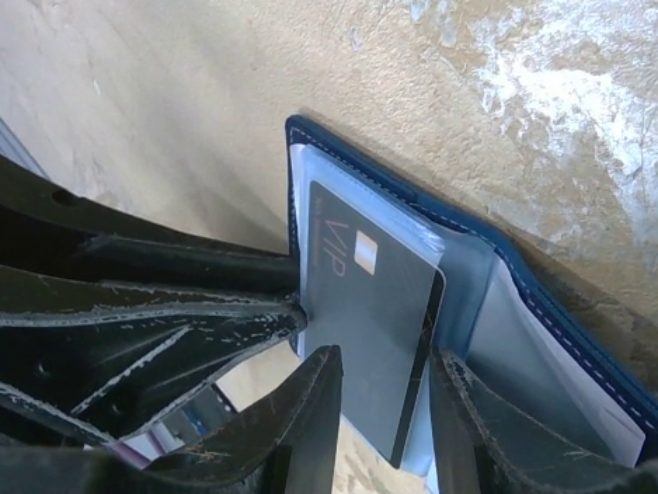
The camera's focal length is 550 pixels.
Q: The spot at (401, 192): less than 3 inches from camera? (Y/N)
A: N
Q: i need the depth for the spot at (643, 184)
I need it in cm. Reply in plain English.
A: In this image, the depth of the spot at (643, 184) is roughly 9.8 centimeters.
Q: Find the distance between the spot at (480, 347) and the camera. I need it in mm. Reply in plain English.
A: The estimated depth of the spot at (480, 347) from the camera is 134 millimeters.
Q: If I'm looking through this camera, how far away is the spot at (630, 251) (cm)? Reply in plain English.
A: In this image, the depth of the spot at (630, 251) is roughly 10.4 centimeters.
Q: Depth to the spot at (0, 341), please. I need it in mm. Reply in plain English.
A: Seen from the camera, the spot at (0, 341) lies at a depth of 166 millimeters.
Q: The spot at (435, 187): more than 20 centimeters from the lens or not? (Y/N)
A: N
